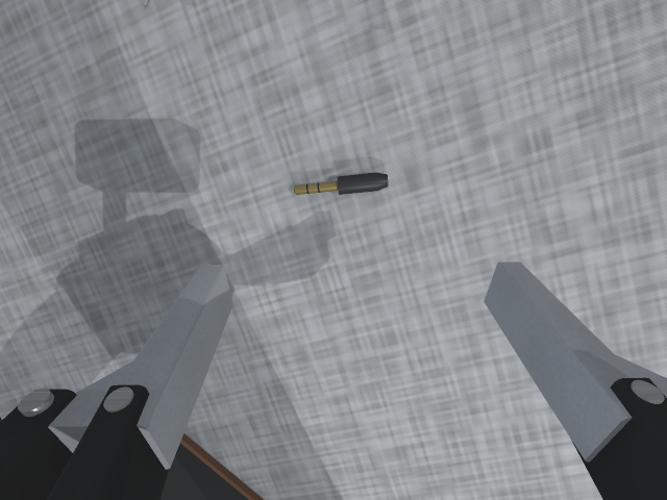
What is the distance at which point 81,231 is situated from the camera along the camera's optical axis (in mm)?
241

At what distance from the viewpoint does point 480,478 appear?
0.23 metres

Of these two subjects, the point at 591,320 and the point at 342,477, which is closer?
the point at 591,320

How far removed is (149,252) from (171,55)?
14.1 centimetres

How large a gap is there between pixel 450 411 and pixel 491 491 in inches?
2.86

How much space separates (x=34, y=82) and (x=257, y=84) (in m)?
0.17

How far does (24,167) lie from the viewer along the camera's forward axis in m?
0.24

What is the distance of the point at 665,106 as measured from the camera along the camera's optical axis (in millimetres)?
176

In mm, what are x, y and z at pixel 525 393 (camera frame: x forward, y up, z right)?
(217, -101, 136)

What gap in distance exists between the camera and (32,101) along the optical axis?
0.746 ft

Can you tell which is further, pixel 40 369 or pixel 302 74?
pixel 40 369

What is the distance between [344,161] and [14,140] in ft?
0.84

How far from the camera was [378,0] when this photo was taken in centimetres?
18.6

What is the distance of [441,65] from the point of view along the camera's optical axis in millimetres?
188

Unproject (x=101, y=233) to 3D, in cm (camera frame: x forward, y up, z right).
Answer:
(23.9, 1.3, -18.1)

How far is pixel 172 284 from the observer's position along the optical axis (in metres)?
0.24

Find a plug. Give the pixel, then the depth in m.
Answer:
(347, 184), 0.196 m

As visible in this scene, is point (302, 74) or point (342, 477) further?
point (342, 477)
